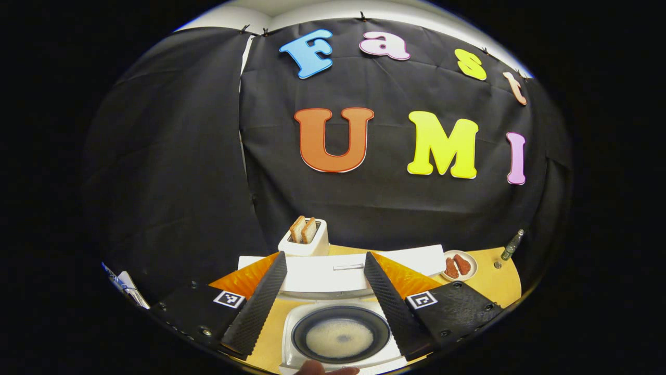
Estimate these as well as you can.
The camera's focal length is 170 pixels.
### From where this photo was taken, how far away is point x=426, y=192, in centimeters?
58.9

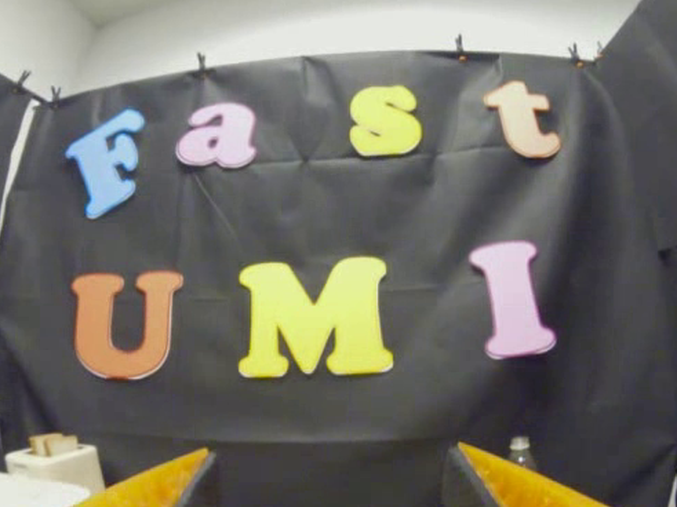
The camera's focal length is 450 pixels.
### From where this photo was taken, how far away is point x=14, y=58, in centimeters?
134.6

